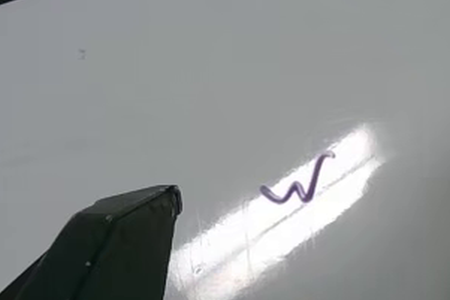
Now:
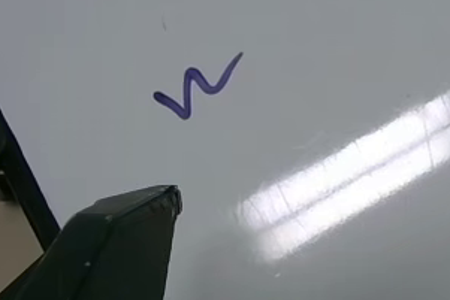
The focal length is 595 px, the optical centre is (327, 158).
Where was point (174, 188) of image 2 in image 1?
on the gripper
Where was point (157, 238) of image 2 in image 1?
on the gripper
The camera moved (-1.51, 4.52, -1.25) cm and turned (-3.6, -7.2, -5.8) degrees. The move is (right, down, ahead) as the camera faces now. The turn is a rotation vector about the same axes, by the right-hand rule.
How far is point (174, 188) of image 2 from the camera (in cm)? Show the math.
Same point in image 1: it moves with the camera, so can't triangulate
Depth: about 11.1 cm
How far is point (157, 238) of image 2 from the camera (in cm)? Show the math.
Same point in image 1: it moves with the camera, so can't triangulate
Depth: about 9.5 cm
